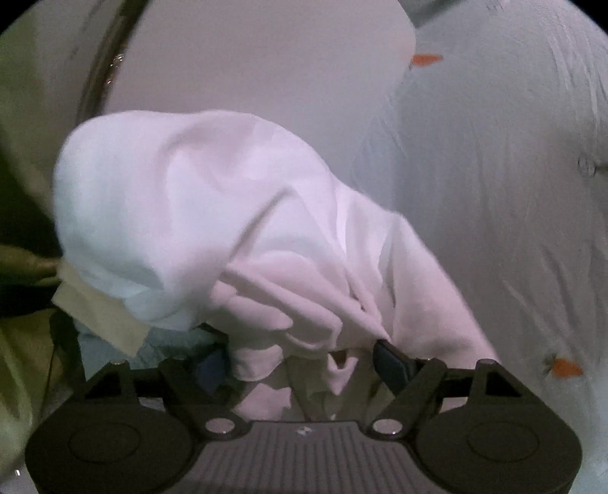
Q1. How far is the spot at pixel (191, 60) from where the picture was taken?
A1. 17.7 centimetres

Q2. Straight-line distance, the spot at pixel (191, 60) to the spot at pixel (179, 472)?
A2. 26.6 centimetres

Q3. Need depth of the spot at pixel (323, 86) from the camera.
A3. 29.0 centimetres

